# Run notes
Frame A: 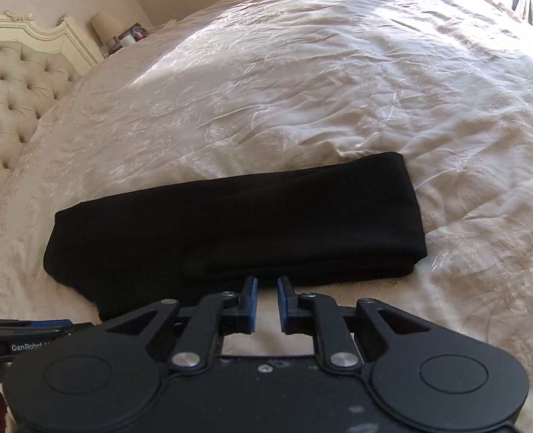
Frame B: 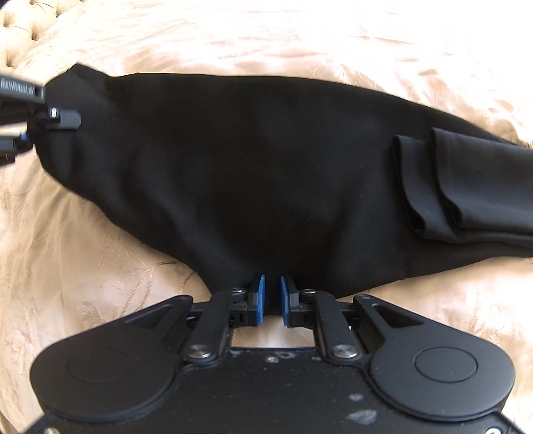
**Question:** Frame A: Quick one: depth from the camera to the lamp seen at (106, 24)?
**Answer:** About 47.5 inches

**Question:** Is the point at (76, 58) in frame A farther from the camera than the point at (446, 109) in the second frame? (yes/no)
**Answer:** Yes

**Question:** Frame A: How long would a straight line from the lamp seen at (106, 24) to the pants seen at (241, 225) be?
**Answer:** About 74.5 inches

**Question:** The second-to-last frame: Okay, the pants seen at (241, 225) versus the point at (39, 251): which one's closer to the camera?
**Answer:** The pants seen at (241, 225)

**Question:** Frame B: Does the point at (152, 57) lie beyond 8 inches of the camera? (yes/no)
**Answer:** Yes

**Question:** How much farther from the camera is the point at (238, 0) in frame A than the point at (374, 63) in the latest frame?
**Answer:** 26.1 inches

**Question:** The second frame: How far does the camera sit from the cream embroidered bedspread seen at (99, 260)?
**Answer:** About 6.6 inches

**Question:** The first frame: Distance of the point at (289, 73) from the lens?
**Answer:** About 16.0 inches

